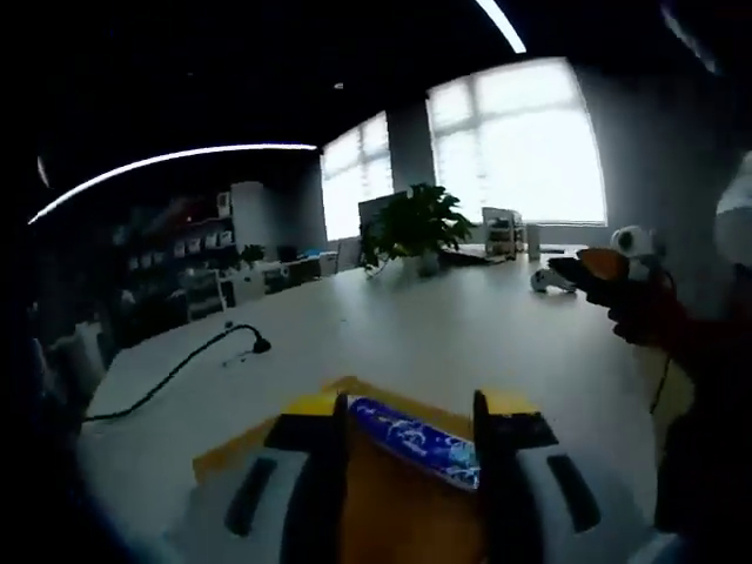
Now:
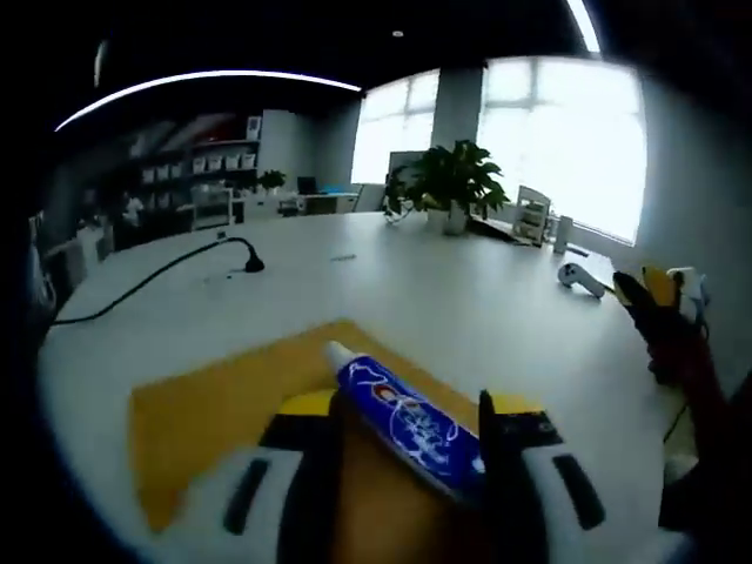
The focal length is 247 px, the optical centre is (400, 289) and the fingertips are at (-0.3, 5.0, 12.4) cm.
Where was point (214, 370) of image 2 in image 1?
[249, 435]
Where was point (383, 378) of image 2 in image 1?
[391, 416]
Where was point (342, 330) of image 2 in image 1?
[348, 386]
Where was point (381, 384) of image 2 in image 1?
[390, 420]
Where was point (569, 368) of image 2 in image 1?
[553, 370]
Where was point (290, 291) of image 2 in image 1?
[299, 362]
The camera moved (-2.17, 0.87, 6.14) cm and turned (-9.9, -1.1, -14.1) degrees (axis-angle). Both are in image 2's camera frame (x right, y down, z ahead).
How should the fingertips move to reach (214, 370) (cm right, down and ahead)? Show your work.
Same point in image 1: (249, 435)
Lens distortion: too large to triangulate
Estimated depth ≈ 13.7 cm
Right of the camera ≈ -13.8 cm
Down from the camera ≈ 6.0 cm
From the fingertips = (right, down, depth) - fingertips = (-13.8, 6.0, 13.7) - (-0.3, 5.0, 12.4) = (-13.5, 1.0, 1.3) cm
Between the fingers? no
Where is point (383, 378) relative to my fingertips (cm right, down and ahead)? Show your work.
Same point in image 1: (391, 416)
Lens distortion: too large to triangulate
Estimated depth ≈ 13.5 cm
Right of the camera ≈ -1.0 cm
Down from the camera ≈ 5.1 cm
From the fingertips = (right, down, depth) - fingertips = (-1.0, 5.1, 13.5) - (-0.3, 5.0, 12.4) = (-0.7, 0.1, 1.1) cm
Between the fingers? maybe
